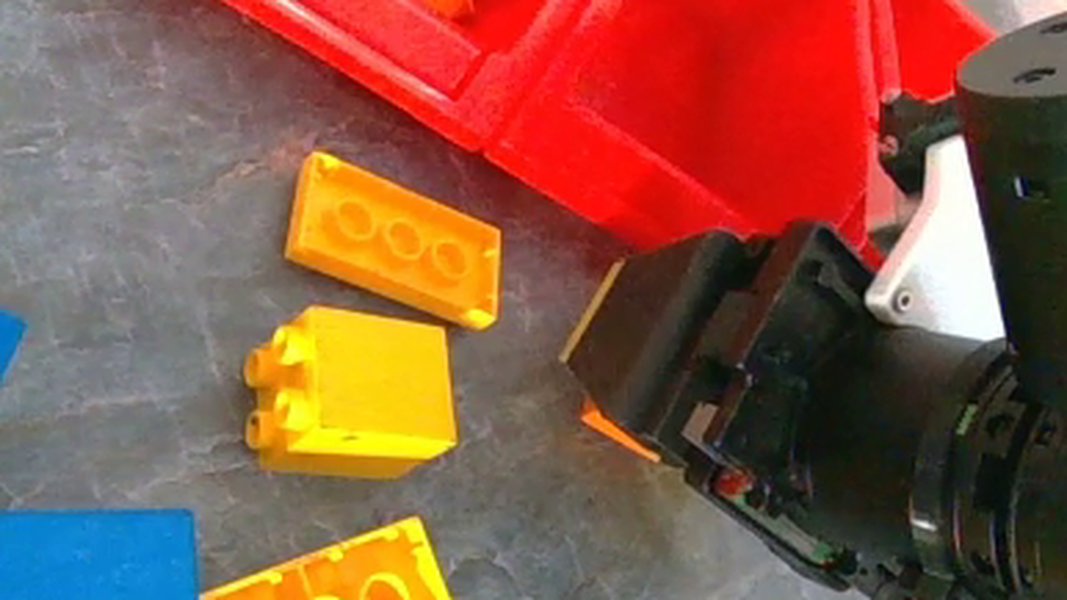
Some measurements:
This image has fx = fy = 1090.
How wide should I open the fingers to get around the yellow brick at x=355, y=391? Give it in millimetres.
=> Roughly 49 mm
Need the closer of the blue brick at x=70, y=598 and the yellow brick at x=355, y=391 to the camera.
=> The blue brick
